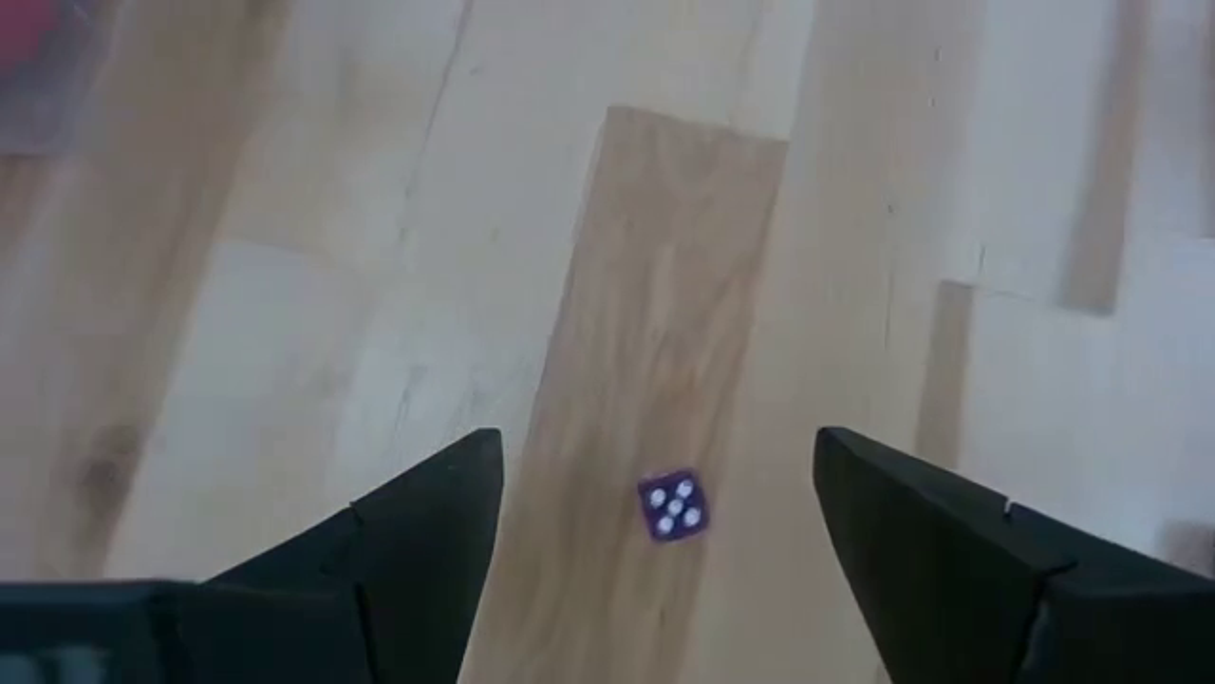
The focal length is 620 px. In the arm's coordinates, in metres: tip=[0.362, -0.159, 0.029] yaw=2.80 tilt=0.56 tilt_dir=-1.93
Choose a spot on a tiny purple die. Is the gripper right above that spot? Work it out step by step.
Tiny purple die: pixel (669, 508)
Where the gripper would land: (654, 460)
Offset right in the image ≈ 0.004 m
Offset up in the image ≈ -0.010 m
Image right, in the arm's axes = (cos(yaw), sin(yaw)) = (cos(2.80), sin(2.80)) = (-0.942, 0.335)
Image up, in the arm's axes = (-sin(yaw), cos(yaw)) = (-0.335, -0.942)
Move = offset right · image right + offset up · image up = 0.004 · (-0.942, 0.335) + (-0.010) · (-0.335, -0.942) = (0.000, 0.011) m
Goal = tip + move = (0.362, -0.159) + (0.000, 0.011) = (0.362, -0.148) m
Distance to move = √(0.000² + 0.011²) = 0.011 m
Lined up (within 0.02 m)? 0.011 < 0.02, so yes
